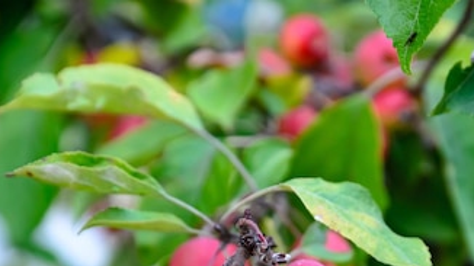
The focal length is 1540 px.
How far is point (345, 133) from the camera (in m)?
0.526
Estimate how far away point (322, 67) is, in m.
0.626
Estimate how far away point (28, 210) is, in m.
0.639
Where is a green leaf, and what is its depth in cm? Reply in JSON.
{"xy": [105, 93], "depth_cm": 47.4}
